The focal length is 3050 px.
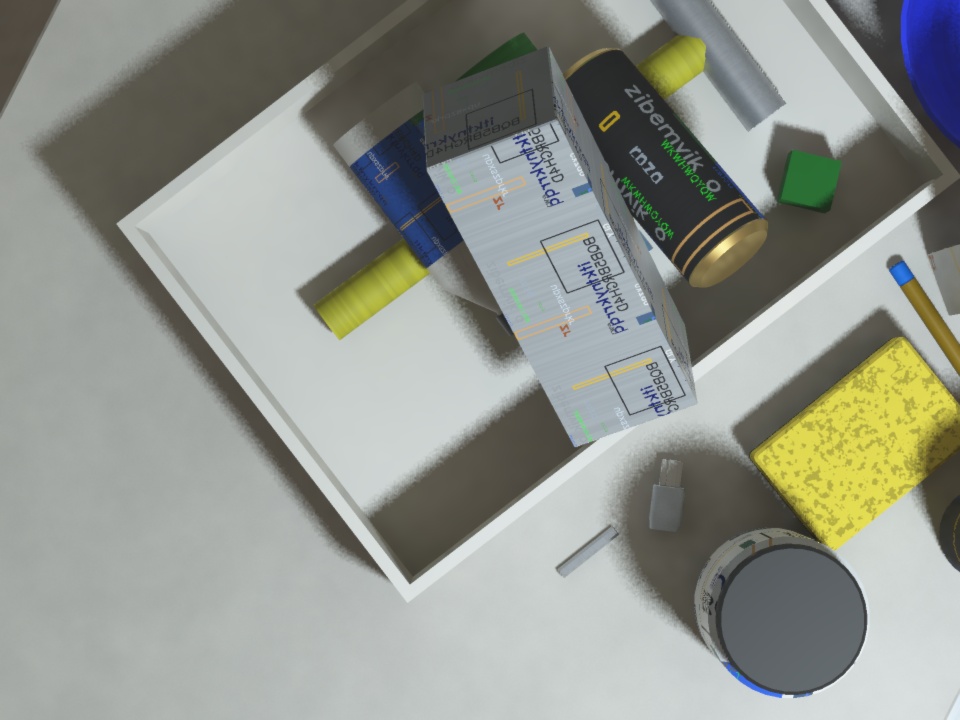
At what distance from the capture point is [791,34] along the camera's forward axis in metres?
1.735

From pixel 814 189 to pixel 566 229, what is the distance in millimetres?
211

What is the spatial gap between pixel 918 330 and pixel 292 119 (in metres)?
0.374

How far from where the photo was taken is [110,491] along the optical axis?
5.693 ft

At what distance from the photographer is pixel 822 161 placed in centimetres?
170.6

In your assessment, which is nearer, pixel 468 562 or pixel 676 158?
pixel 676 158

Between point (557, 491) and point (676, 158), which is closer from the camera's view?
point (676, 158)

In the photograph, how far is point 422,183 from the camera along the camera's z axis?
165.3cm

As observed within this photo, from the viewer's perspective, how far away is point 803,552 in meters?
1.602

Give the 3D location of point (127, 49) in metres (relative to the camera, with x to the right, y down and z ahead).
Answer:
(-0.201, -0.177, 1.738)

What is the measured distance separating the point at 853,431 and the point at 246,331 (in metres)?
0.346

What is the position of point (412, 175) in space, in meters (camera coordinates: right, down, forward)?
(-0.037, -0.100, 1.653)

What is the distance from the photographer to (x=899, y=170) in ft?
5.688

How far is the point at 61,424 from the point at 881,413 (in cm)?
46.3

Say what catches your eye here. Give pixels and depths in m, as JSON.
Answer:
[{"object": "sponge", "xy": [862, 443], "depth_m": 1.699}, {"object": "block", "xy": [809, 181], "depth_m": 1.706}]

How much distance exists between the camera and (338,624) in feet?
5.690

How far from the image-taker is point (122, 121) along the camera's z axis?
1738mm
